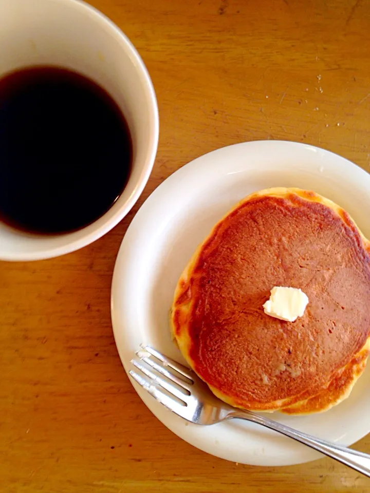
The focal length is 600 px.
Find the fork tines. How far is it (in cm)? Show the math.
Location: (163, 378)
Opposite edges: (136, 352), (187, 402)
Apparent size = √((187 − 136)² + (402 − 352)²) = 71 px
Real size ≈ 3.9 cm
Depth = focal length × real size / apparent size = 600 × 3.9 / 71 = 33.0 cm
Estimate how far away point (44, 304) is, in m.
0.35
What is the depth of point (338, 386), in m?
0.33
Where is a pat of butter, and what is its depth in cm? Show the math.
Location: (286, 303)
Opposite edges: (263, 305), (308, 301)
Apparent size = √((308 − 263)² + (305 − 301)²) = 45 px
Real size ≈ 2.4 cm
Depth = focal length × real size / apparent size = 600 × 2.4 / 45 = 32.0 cm
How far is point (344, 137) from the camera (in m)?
0.37
